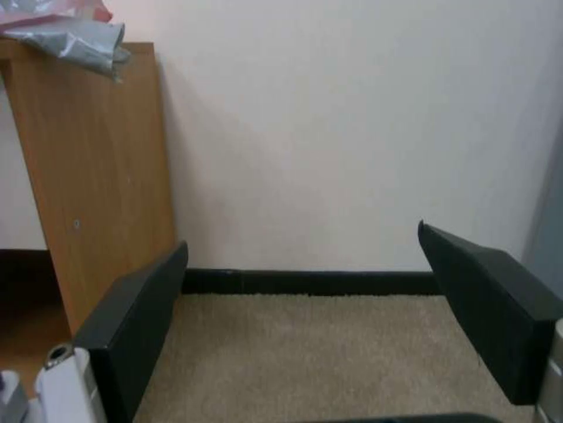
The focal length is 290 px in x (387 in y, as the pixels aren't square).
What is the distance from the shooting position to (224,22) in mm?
542

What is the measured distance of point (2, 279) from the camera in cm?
61.3

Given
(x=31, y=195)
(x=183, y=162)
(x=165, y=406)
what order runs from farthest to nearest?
(x=183, y=162) → (x=165, y=406) → (x=31, y=195)

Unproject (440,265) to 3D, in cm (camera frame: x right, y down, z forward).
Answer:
(5.9, 1.5, 10.7)

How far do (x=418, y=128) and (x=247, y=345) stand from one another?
49.9 cm

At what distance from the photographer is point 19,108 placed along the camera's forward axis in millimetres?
274

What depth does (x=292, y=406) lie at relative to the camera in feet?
1.68

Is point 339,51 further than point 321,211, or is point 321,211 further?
point 321,211

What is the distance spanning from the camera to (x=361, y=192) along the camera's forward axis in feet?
2.11

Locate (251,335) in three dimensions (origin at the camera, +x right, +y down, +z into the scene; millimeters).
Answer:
(-68, 204, 631)

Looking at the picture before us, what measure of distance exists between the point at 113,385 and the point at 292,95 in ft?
1.81

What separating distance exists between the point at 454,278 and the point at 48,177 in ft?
1.24

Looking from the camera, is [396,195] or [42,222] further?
[396,195]

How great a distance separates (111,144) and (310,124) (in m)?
0.36

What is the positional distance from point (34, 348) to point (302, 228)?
1.737 feet

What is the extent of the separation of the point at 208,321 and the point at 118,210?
30.3 centimetres

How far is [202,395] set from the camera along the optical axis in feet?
1.72

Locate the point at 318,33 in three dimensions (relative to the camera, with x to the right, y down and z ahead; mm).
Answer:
(69, -256, 547)

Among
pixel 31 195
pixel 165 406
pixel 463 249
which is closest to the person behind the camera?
pixel 463 249

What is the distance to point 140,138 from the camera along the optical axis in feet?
1.64

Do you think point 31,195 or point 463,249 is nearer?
point 463,249

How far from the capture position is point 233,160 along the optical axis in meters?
0.62

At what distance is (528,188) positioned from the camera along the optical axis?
0.64 metres
